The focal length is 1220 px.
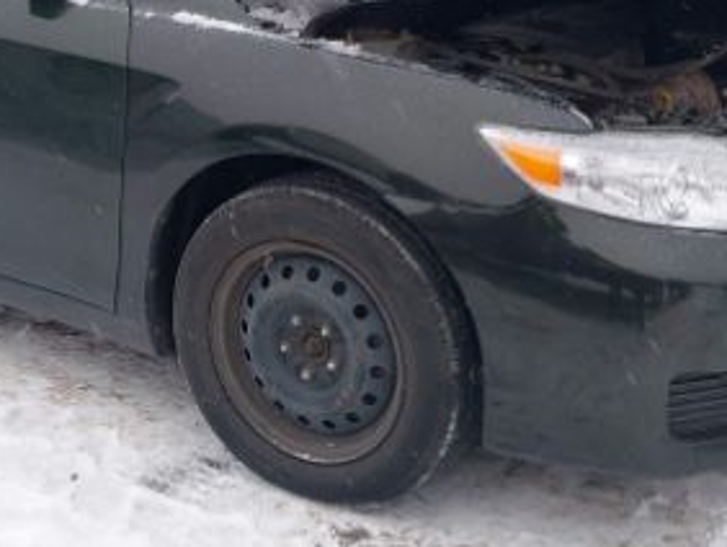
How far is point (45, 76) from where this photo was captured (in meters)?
2.86

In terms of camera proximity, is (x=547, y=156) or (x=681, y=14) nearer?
(x=547, y=156)

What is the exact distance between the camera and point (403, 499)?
283cm

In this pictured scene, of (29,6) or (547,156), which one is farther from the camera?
(29,6)

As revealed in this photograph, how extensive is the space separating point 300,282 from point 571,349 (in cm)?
59

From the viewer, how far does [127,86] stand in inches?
109

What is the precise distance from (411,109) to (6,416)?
4.55 feet

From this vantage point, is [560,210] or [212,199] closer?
[560,210]

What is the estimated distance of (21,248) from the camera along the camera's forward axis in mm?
3028

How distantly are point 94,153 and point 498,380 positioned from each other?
3.54ft

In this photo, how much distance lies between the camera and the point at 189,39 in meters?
2.69

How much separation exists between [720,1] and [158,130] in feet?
4.98

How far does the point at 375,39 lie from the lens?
270 centimetres

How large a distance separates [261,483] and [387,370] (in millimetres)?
473

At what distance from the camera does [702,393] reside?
251cm

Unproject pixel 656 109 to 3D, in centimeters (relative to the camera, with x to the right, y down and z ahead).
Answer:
(66, -37, 282)

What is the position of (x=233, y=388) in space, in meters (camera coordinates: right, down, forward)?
(-0.30, 0.26, 2.84)

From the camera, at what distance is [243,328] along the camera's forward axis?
2.79 metres

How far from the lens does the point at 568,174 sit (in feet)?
7.93

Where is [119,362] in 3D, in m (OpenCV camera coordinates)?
(-0.69, 0.25, 3.45)

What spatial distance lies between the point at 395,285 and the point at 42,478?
1.00 metres
